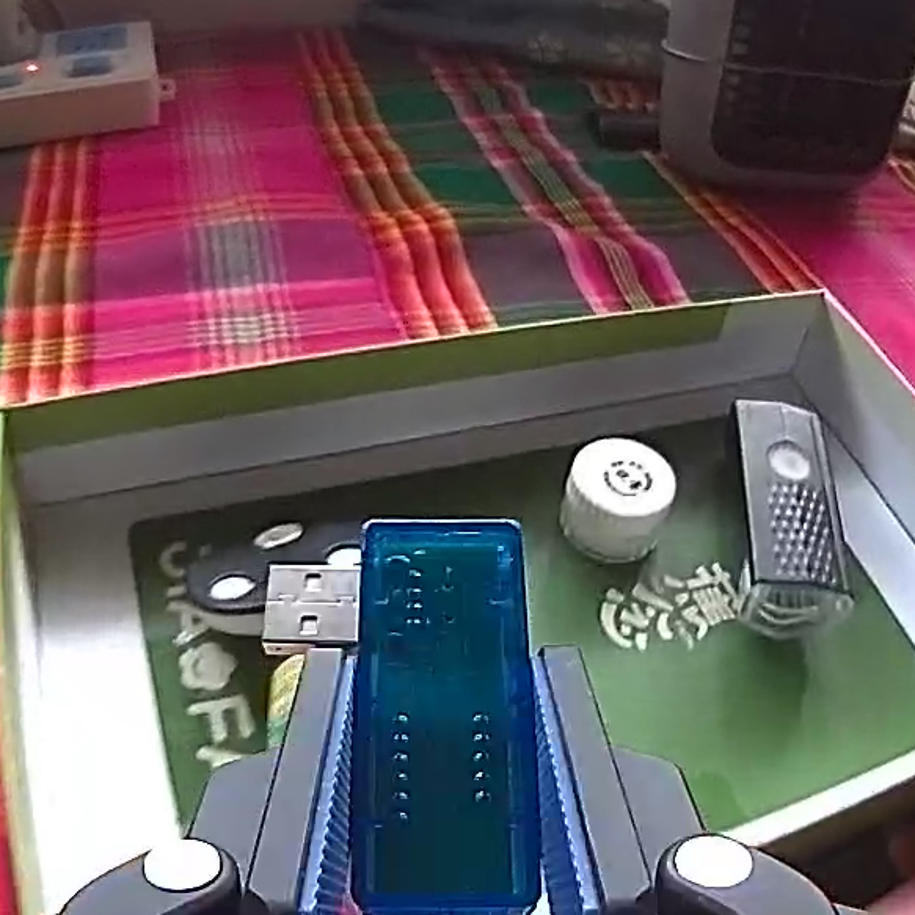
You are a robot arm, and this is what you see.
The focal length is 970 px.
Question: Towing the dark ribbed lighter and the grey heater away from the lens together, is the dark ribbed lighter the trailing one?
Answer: yes

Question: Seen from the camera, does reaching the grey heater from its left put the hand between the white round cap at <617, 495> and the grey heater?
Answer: yes

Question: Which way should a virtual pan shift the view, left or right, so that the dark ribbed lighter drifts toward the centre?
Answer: right

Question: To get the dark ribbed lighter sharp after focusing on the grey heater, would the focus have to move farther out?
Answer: no

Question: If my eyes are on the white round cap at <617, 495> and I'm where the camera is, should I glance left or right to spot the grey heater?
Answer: right

